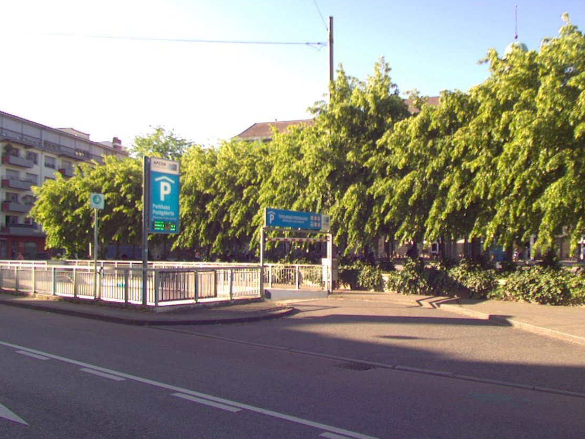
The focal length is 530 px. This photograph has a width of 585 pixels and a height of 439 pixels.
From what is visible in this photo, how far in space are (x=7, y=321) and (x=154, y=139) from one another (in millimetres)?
41695

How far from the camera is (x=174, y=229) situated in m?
14.7

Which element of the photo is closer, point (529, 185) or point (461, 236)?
point (529, 185)

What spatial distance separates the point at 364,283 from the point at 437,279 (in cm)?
350

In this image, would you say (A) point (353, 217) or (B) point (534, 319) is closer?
(B) point (534, 319)

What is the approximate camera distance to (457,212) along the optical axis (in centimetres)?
1652

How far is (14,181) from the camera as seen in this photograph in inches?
2611

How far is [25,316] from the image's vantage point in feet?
43.9

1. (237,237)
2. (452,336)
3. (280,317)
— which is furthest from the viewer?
(237,237)

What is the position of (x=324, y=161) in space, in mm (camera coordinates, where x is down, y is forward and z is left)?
(-2121, 20006, -1221)

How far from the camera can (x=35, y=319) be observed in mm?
12950

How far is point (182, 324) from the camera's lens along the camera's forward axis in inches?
460

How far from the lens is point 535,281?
1468 cm

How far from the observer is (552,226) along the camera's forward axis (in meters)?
13.6

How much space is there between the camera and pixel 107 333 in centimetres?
1052

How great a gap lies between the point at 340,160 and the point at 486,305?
7767 mm

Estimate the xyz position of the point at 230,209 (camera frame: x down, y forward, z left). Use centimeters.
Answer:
(-49, 2696, 316)

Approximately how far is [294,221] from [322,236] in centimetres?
356

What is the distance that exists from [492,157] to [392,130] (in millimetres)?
4101

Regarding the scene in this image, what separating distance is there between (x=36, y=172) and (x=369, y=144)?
62.3m

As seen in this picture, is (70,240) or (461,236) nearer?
(461,236)

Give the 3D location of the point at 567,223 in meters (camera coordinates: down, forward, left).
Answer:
(0.11, 14.15, -7.26)

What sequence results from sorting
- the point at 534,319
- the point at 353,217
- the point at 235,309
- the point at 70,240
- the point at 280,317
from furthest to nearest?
the point at 70,240 > the point at 353,217 > the point at 235,309 > the point at 280,317 > the point at 534,319
